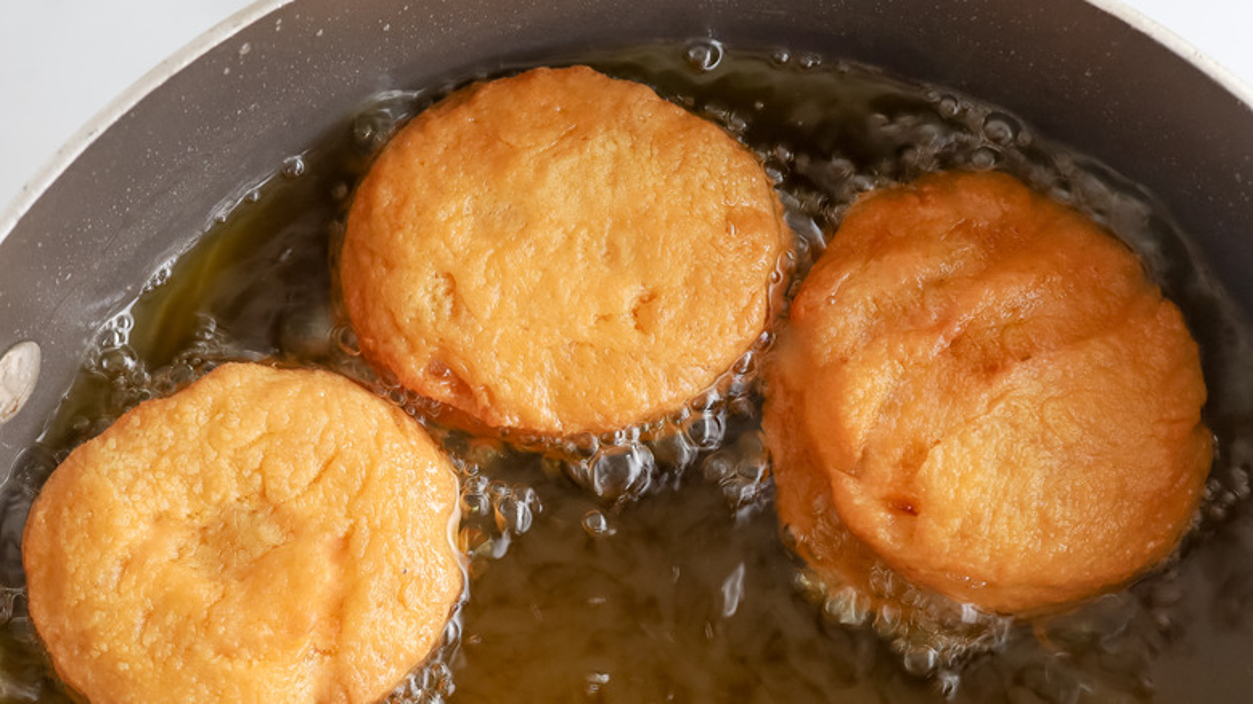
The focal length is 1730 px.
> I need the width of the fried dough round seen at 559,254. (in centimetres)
~9.3 centimetres
